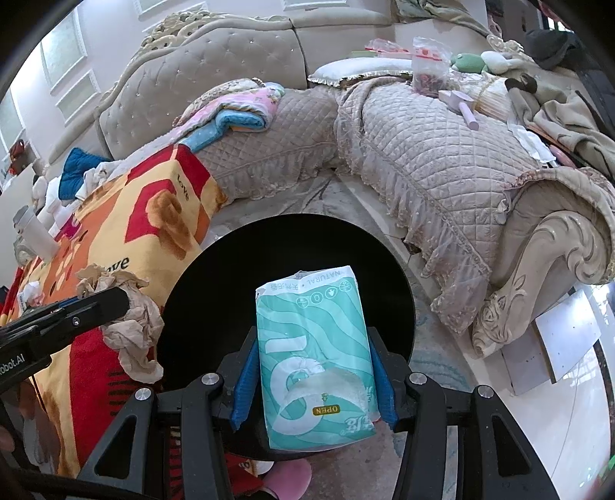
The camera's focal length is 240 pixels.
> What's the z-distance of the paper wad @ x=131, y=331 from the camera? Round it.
Its depth is about 10cm.
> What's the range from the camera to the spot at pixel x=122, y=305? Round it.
Looks like 11cm.
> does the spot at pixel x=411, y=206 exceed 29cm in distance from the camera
yes
